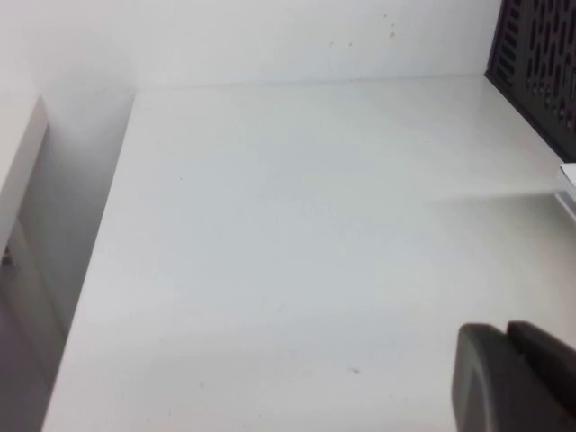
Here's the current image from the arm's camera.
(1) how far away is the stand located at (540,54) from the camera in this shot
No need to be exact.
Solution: Roughly 51 centimeters
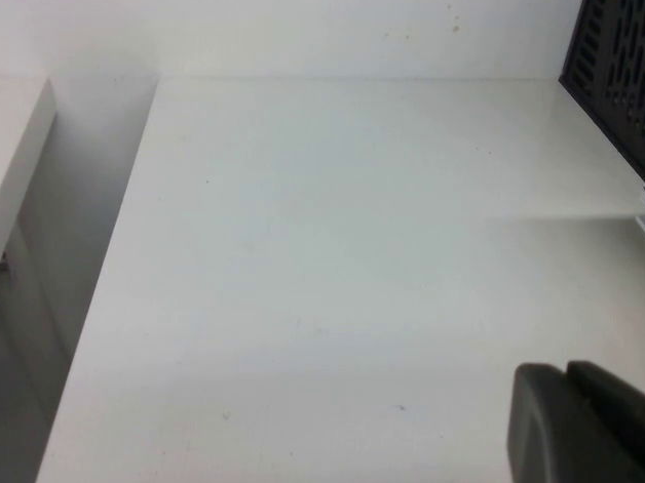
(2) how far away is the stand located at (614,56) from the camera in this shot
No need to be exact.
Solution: Roughly 52 centimeters
